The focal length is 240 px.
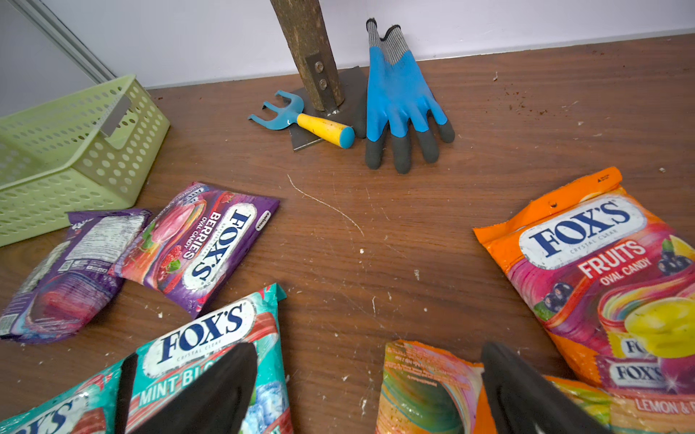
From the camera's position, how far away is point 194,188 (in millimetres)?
328

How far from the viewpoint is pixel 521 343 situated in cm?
18.4

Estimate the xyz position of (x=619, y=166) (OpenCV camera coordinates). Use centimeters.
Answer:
(26.2, -4.9, 24.3)

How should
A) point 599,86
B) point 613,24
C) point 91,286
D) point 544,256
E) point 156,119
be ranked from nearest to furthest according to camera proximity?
1. point 544,256
2. point 91,286
3. point 599,86
4. point 613,24
5. point 156,119

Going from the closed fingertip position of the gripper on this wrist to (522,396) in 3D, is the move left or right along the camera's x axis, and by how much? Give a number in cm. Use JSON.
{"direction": "right", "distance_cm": 4.6}

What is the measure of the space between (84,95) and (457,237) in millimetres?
625

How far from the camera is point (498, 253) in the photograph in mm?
207

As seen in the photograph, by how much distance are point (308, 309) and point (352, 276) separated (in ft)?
0.16

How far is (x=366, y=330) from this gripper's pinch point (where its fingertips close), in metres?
0.12

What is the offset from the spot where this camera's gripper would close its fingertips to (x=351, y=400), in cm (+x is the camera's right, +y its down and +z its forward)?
(-0.6, 8.0, 9.1)

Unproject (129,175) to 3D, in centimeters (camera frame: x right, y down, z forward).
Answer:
(-35.1, -6.2, 37.1)

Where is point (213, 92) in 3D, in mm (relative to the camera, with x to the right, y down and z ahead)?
(-307, -249, 512)

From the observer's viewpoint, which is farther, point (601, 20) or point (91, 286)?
point (601, 20)

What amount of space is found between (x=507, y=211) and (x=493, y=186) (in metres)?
0.03

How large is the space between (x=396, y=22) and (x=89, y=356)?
1.842ft

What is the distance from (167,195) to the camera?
0.36m

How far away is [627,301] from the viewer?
0.546 feet

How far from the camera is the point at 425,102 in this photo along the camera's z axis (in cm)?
31.6

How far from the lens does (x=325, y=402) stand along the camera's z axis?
0.617 feet

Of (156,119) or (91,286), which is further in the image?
(156,119)

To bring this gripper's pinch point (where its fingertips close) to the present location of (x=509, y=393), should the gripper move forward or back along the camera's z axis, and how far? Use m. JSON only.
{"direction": "back", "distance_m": 0.020}

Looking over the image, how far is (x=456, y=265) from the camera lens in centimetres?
22.3

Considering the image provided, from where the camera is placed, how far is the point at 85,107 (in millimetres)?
421

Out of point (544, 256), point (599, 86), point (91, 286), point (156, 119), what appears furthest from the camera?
point (156, 119)

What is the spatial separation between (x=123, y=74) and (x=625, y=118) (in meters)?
0.92

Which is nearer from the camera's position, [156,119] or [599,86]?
[599,86]

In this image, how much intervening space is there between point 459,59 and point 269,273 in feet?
1.34
